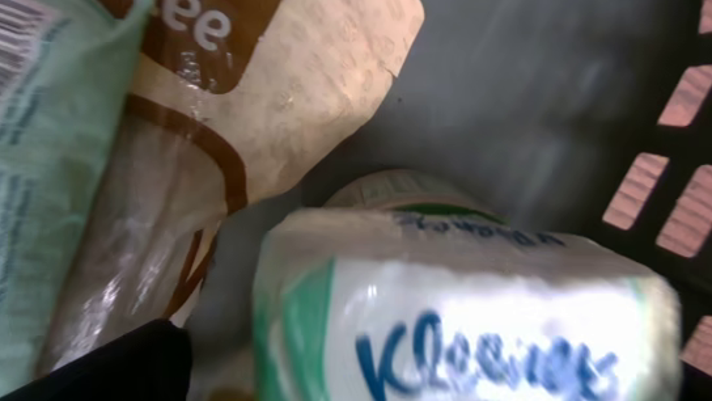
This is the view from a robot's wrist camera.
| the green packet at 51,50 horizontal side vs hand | left |
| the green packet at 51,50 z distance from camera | 8.5 centimetres |
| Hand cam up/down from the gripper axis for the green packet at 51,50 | up |
